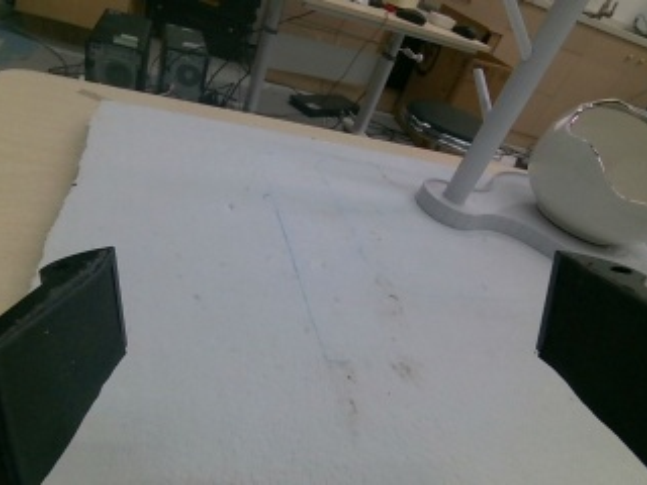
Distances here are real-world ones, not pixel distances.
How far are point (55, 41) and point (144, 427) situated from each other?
252.7cm

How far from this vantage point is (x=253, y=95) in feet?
6.010

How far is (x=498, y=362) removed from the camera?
26.3 centimetres

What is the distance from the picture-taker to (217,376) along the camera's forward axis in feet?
0.625

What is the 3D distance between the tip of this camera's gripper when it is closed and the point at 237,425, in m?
0.098

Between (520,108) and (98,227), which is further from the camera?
(520,108)

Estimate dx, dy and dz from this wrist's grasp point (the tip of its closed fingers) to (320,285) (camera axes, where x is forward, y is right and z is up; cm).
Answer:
(14.8, -0.2, -1.8)

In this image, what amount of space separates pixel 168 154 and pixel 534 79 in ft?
0.887

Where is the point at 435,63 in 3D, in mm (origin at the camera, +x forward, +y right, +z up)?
(2427, 603, 970)

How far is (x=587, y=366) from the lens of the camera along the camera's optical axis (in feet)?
0.289

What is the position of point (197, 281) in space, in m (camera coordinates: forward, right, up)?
(0.231, -0.068, -0.021)

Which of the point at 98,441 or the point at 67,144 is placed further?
the point at 67,144

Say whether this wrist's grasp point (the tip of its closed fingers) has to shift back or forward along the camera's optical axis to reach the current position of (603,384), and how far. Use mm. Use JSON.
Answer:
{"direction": "back", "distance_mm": 30}

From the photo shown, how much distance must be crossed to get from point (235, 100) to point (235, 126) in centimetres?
177.4

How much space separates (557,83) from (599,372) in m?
3.361

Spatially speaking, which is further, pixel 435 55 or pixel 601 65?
pixel 601 65

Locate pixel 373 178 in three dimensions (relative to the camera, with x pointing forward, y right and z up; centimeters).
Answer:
(40.5, 4.4, 5.8)

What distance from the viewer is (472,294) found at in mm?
311

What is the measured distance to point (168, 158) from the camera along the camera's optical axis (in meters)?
0.317

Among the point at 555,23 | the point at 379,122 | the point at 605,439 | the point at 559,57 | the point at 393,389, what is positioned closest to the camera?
the point at 393,389

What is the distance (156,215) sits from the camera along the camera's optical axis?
26.2cm

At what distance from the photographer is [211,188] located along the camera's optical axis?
30.4 cm

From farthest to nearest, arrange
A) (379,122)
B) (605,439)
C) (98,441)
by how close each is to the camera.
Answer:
1. (379,122)
2. (605,439)
3. (98,441)

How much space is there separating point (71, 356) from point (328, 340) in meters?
0.173

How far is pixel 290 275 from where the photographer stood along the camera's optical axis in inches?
10.24

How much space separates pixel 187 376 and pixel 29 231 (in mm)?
142

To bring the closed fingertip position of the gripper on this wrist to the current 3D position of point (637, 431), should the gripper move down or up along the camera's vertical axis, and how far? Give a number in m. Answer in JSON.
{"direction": "down", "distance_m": 0.024}
